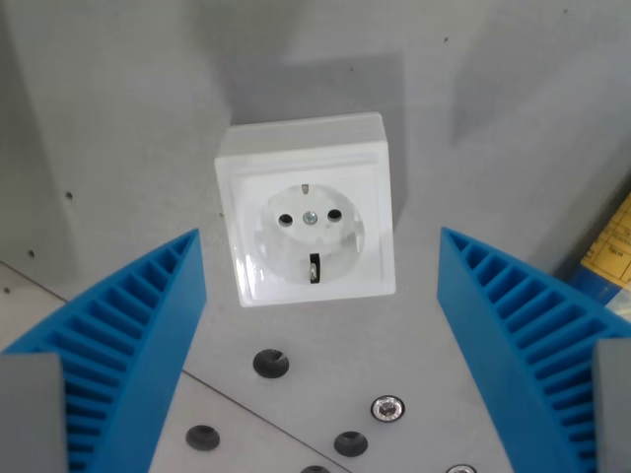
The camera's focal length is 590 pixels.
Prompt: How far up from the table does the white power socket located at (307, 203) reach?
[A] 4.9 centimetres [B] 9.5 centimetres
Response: A

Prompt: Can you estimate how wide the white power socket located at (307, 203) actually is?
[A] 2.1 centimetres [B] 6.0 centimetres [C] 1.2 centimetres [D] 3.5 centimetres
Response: B

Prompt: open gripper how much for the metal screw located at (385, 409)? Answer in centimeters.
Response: 1.7 centimetres

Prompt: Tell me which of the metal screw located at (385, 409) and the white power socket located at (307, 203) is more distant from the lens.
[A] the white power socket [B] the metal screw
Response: B

